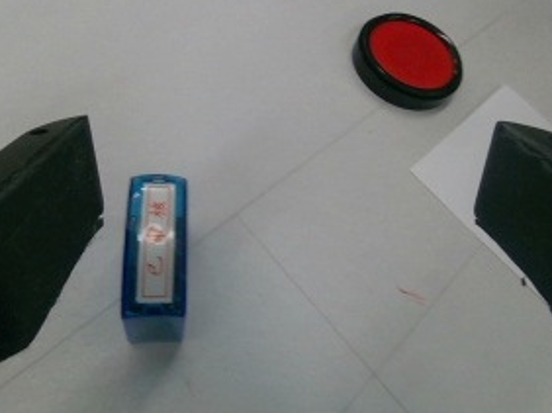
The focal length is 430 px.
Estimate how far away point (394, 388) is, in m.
0.18
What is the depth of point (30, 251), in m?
0.07
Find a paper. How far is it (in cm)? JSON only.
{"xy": [449, 169], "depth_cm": 23.9}
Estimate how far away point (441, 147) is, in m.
0.24
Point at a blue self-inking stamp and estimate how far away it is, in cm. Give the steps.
Location: (155, 263)
Endpoints: (123, 257), (184, 259)
Size in pixels = sqrt((184 - 123)^2 + (259 - 257)^2) = 61 px
Physical size ≈ 1.8 cm
Distance = focal length * physical size / size in pixels = 430 * 1.8 / 61 = 12.7 cm
